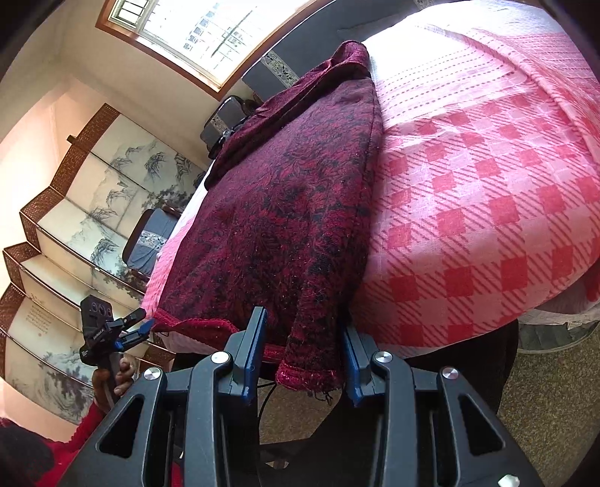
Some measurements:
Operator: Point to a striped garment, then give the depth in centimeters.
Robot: not in frame
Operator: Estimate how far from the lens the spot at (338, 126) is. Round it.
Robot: 15 cm
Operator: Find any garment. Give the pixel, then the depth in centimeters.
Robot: (285, 210), 14 cm
